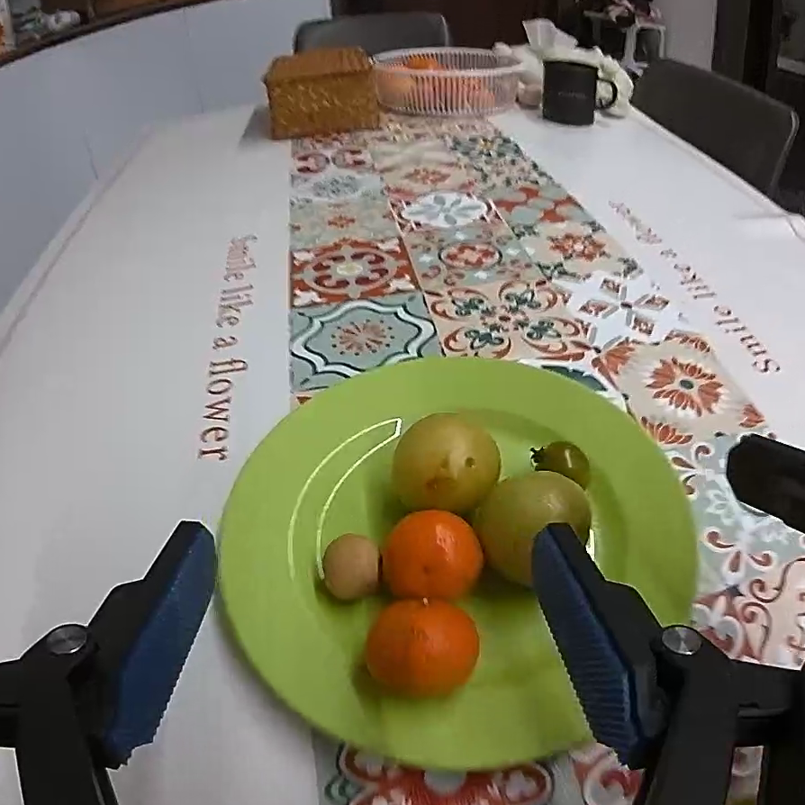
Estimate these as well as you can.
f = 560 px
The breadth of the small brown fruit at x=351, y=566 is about 24 millimeters.
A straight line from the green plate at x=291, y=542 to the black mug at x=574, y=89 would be 757 millimeters long.
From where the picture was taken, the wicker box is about 694 millimeters away.
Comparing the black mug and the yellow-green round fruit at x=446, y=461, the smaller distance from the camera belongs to the yellow-green round fruit.
